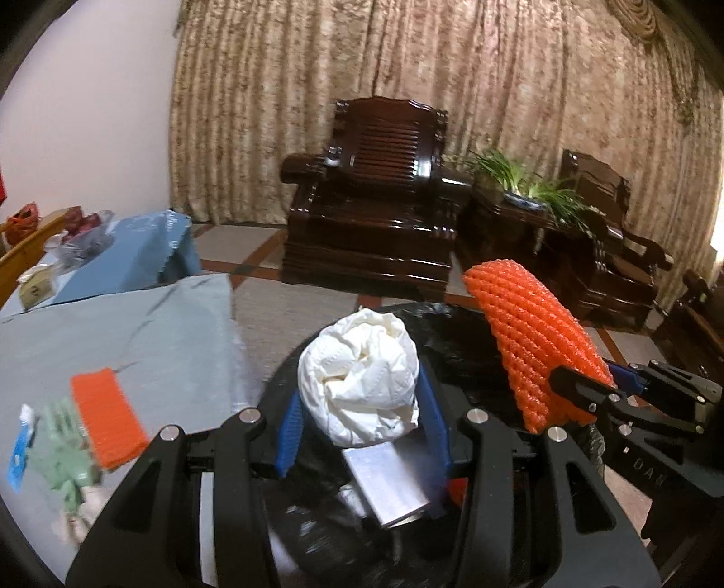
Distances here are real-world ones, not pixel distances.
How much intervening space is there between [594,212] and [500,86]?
3.311 feet

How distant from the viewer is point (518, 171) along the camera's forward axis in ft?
4.173

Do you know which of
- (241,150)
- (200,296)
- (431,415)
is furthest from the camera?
(241,150)

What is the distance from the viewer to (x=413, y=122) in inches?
56.85

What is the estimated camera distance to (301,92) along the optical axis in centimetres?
154.1

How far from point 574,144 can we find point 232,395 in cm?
232.0

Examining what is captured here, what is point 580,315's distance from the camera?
4.078 feet

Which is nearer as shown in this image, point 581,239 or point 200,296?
point 200,296

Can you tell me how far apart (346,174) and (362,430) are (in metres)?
1.674

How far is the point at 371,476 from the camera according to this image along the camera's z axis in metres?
0.238

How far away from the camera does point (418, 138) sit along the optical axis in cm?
147.1

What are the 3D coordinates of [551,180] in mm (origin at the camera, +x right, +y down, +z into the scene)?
(1338, -839, 1529)

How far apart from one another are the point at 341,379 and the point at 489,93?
6.587ft

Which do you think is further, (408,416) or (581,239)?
(581,239)

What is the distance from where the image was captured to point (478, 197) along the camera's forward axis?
141.7cm

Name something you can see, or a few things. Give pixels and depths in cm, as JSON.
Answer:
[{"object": "blue cloth", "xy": [131, 253], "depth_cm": 50.4}, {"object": "beige curtain", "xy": [407, 68], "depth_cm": 133.0}, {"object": "grey-blue cloth", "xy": [150, 326], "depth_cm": 30.1}, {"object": "black bag", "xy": [457, 358], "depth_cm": 35.1}]

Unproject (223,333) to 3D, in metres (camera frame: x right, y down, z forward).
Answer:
(-0.166, 0.042, 0.297)

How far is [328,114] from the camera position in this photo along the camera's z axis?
1577 mm
